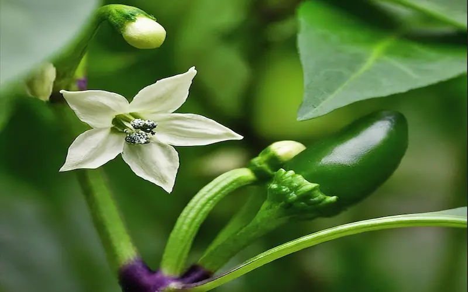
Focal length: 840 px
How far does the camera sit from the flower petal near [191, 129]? 117 mm
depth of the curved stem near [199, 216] 121 mm
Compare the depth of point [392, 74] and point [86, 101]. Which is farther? point [392, 74]
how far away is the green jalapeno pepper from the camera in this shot 119 mm
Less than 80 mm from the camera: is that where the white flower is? no
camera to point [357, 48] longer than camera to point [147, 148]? yes
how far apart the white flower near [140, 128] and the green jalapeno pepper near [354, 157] 31 mm
